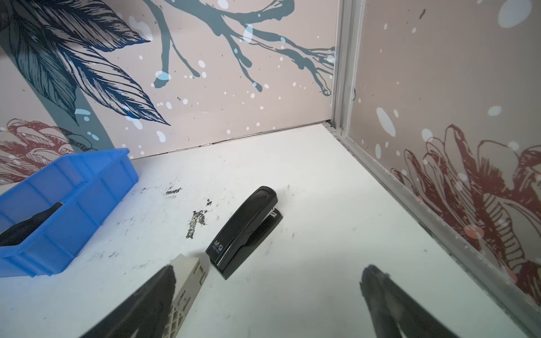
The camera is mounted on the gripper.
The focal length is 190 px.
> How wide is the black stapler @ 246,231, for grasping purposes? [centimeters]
roughly 4.9 centimeters
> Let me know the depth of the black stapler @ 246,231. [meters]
It's about 0.209 meters away.
